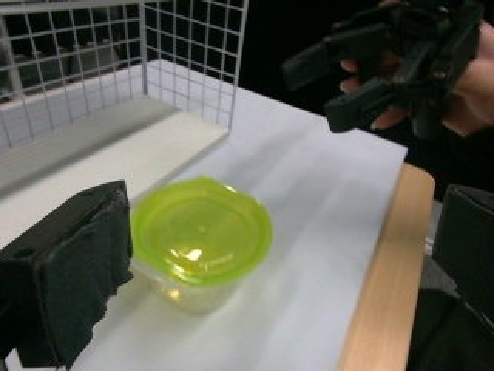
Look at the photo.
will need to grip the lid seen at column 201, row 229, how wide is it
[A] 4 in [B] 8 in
[A]
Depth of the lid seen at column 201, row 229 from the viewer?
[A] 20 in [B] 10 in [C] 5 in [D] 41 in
[B]
